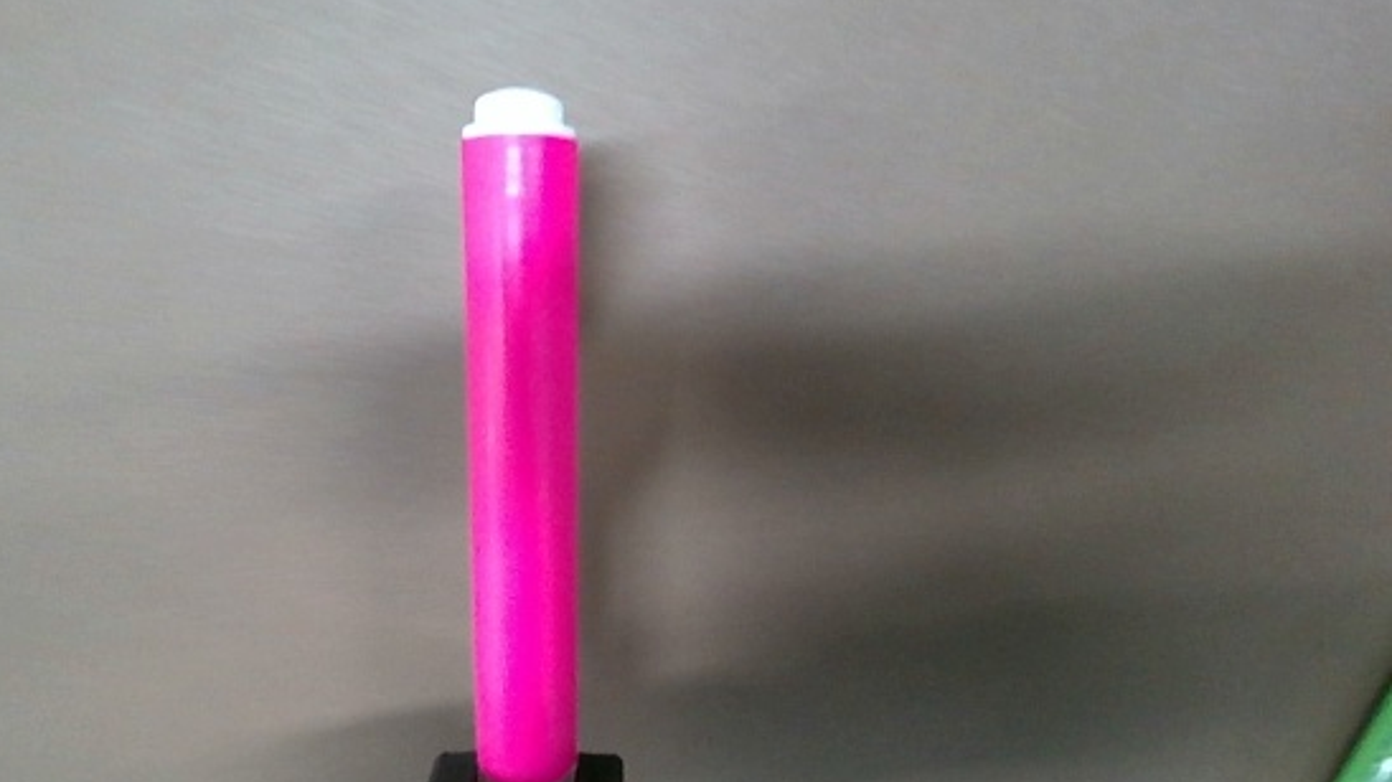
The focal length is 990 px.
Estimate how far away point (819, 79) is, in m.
0.153
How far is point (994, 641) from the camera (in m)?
0.173
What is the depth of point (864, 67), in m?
0.152
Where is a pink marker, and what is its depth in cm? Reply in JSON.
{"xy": [519, 153], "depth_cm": 12.6}
